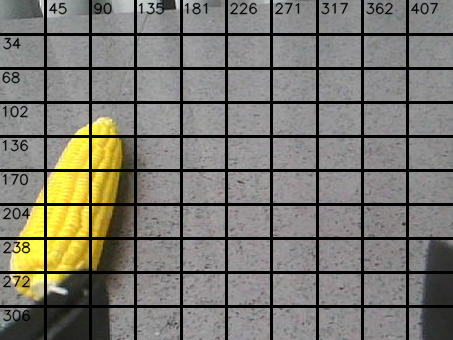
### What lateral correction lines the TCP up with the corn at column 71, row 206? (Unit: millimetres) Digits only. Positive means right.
-122

